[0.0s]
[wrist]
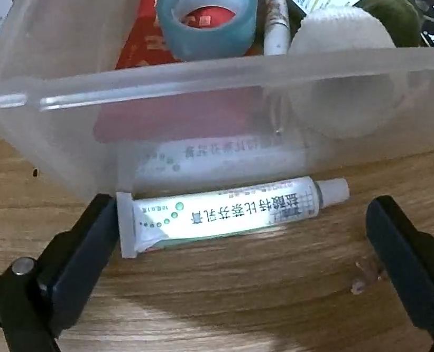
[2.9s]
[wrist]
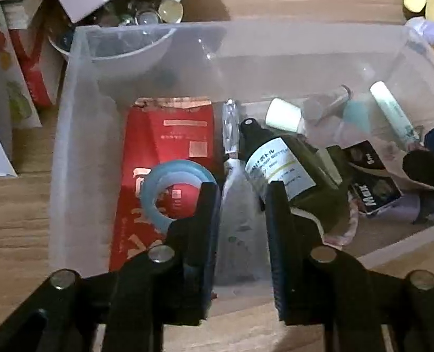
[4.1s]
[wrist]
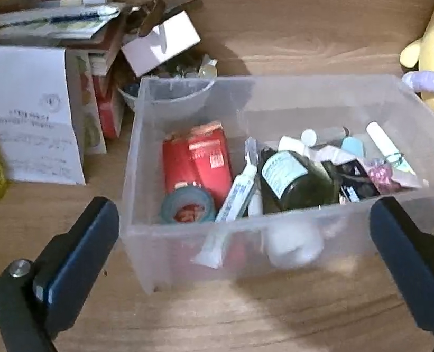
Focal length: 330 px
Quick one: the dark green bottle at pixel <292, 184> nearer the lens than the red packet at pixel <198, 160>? Yes
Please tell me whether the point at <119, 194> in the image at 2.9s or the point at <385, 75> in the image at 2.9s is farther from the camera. It's the point at <385, 75> in the image at 2.9s.
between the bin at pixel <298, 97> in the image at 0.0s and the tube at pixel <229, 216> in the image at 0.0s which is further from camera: I'd go with the tube.
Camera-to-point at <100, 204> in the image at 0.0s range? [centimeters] Looks like 10.4 centimeters.
